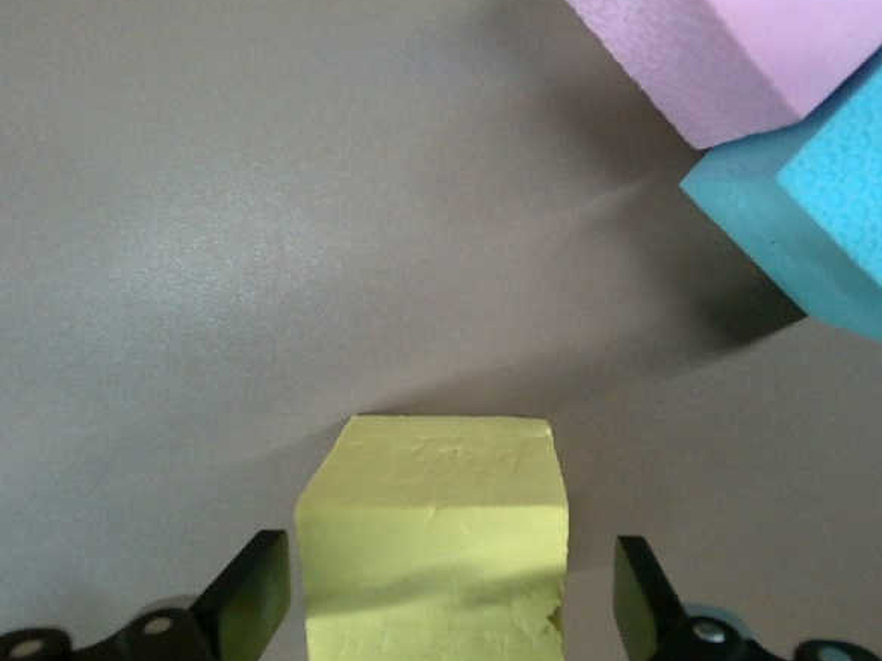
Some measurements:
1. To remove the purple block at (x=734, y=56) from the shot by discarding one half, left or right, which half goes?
Right.
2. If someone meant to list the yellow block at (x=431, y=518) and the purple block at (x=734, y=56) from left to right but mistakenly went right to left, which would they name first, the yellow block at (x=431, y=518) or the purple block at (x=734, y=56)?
The purple block.
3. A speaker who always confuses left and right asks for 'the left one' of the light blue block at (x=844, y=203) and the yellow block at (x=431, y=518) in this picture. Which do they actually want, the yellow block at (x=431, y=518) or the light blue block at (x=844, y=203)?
The light blue block.
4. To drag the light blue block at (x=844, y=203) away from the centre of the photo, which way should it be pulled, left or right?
Right.
